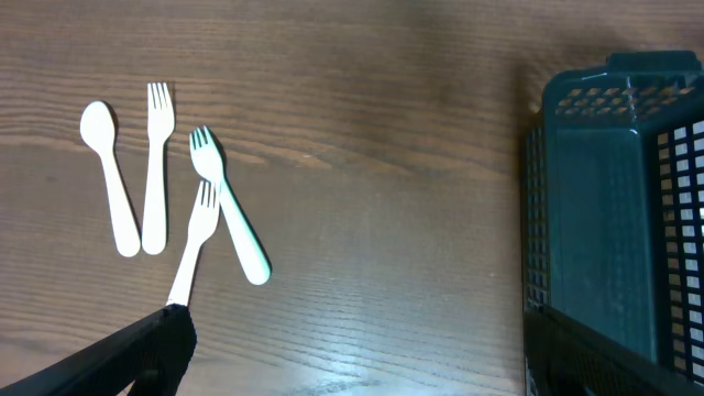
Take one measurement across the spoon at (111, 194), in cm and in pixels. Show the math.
True size ≈ 15.9 cm
Edges: (91, 102), (125, 255)
Size in pixels = √((125 - 91)² + (255 - 102)²) = 157 px
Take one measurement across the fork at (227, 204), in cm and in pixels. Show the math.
True size ≈ 15.9 cm
Edges: (194, 131), (262, 282)
Size in pixels = √((262 - 194)² + (282 - 131)²) = 166 px
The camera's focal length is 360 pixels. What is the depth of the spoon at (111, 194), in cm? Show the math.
Distance = focal length · true size / size in pixels = 360 · 15.9 / 157 = 36.5 cm
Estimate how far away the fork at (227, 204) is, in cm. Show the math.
Distance = focal length · true size / size in pixels = 360 · 15.9 / 166 = 34.5 cm
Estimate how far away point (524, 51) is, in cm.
32.4
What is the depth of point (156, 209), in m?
0.34
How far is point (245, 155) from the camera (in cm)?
33.9
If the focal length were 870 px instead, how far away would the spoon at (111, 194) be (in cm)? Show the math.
Distance = focal length · true size / size in pixels = 870 · 15.9 / 157 = 88.1 cm
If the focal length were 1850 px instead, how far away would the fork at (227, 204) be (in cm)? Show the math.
Distance = focal length · true size / size in pixels = 1850 · 15.9 / 166 = 177.2 cm
